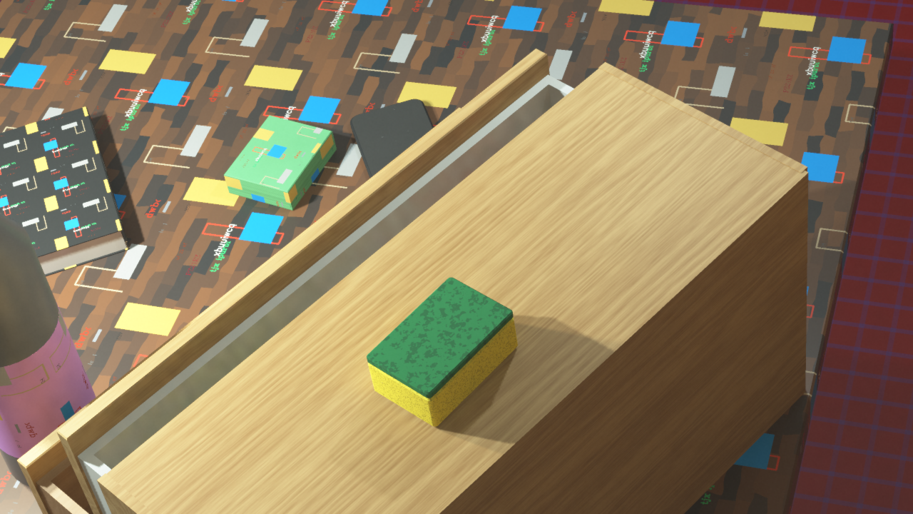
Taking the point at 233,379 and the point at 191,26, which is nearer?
the point at 233,379

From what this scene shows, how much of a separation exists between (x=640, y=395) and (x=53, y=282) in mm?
639

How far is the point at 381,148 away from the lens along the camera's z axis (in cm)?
177.7

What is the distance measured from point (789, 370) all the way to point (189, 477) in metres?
0.51

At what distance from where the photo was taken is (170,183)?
5.881ft

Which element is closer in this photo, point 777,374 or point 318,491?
point 318,491

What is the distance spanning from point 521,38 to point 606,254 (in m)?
0.59

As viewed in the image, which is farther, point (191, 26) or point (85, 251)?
point (191, 26)

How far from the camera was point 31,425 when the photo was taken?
150.0cm

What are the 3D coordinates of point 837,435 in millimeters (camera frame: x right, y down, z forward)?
(512, 239, 2562)

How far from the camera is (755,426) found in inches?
58.64

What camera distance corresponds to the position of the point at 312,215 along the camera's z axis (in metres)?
1.74

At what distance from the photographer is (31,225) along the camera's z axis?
1738 millimetres

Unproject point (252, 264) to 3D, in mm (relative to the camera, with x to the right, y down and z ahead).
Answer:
(-182, 7, 1706)

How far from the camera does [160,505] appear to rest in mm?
1223

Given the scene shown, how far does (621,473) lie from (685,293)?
0.15 meters

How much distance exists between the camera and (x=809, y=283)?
5.281 feet
